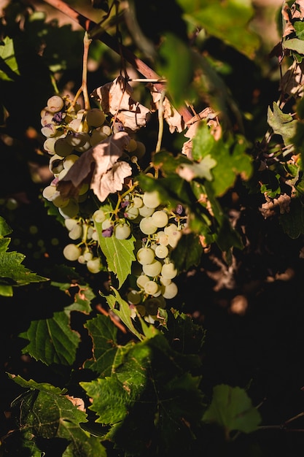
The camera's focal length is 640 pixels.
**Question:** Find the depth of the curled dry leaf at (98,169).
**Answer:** about 50.6 centimetres

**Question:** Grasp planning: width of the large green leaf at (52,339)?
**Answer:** about 5.8 centimetres

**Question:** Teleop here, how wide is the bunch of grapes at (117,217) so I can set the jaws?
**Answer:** about 9.2 centimetres

